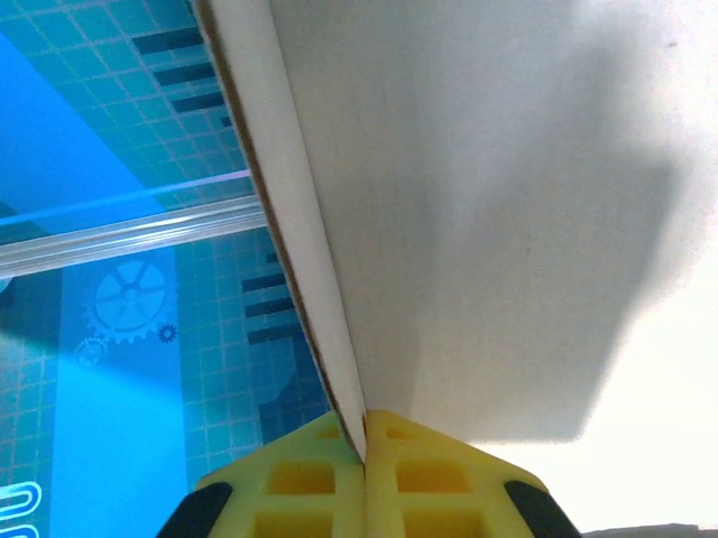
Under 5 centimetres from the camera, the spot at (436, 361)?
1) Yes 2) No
2)
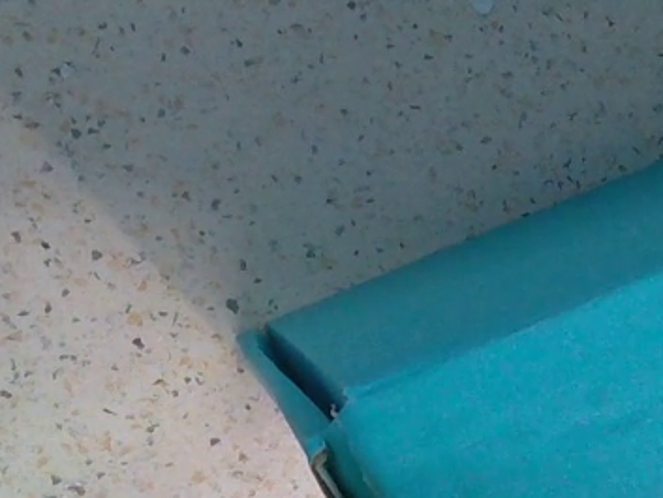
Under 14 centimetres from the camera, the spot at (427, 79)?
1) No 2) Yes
1)
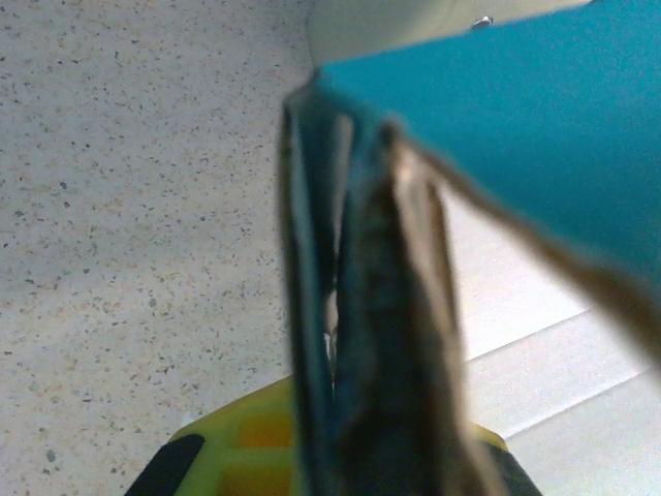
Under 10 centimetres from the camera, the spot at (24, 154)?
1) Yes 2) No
2)
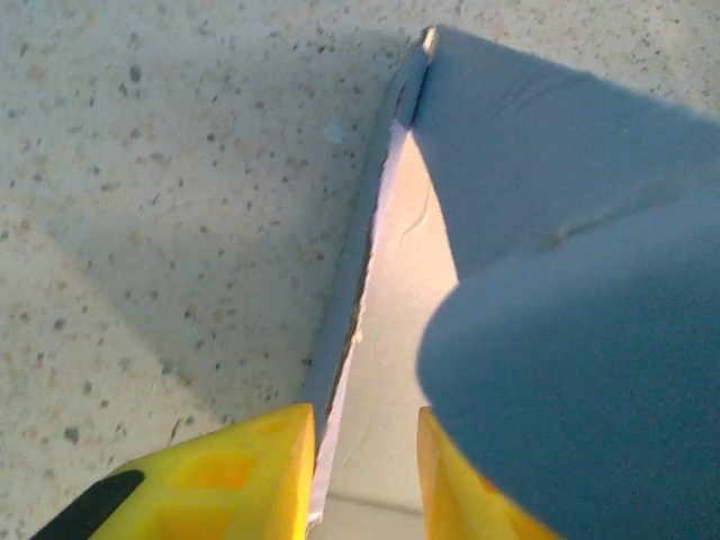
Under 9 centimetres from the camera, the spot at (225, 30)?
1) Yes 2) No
2)
